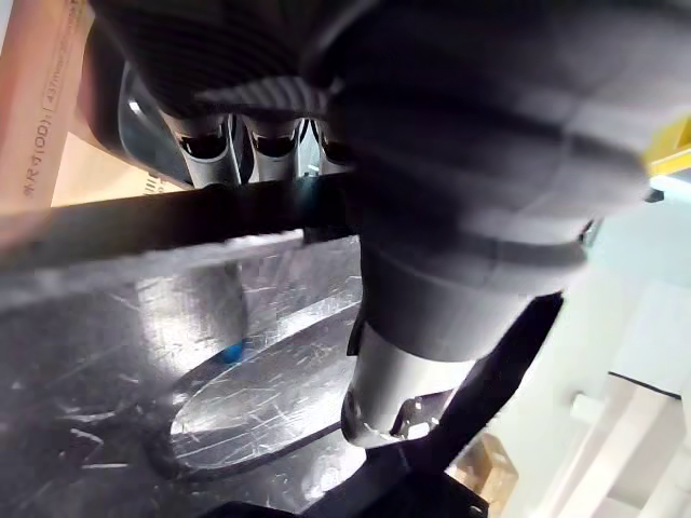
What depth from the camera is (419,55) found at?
0.046 meters

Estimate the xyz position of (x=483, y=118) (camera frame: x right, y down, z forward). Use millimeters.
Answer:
(19, -22, 46)

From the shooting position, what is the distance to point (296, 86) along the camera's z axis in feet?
0.234

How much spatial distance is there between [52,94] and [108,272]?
0.257 m

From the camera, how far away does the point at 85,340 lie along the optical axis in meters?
0.113

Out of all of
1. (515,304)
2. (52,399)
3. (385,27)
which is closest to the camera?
(385,27)

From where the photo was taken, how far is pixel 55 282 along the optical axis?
0.077m

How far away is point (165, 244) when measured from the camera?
86 mm

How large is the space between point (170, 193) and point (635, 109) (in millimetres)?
119

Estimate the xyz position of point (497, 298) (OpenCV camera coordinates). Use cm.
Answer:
(2.8, 0.5, 6.3)

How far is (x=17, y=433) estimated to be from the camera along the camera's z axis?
0.407ft

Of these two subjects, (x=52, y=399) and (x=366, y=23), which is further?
(x=52, y=399)

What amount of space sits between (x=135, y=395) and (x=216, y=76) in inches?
5.55

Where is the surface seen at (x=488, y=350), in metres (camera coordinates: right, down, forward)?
(0.033, 0.019, 0.080)

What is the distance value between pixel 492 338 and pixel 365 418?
0.163ft

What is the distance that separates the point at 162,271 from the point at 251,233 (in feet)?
0.083

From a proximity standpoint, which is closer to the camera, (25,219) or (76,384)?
(25,219)

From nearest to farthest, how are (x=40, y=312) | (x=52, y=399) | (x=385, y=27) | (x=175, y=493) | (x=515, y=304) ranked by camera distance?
(x=385, y=27) → (x=515, y=304) → (x=40, y=312) → (x=52, y=399) → (x=175, y=493)

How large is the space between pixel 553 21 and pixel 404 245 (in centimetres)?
3.7

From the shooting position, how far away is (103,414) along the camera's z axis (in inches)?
5.79

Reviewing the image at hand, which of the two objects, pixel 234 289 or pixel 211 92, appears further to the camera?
pixel 234 289

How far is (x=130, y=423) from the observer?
15.9 centimetres

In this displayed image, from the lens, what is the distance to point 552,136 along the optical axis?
0.162 ft
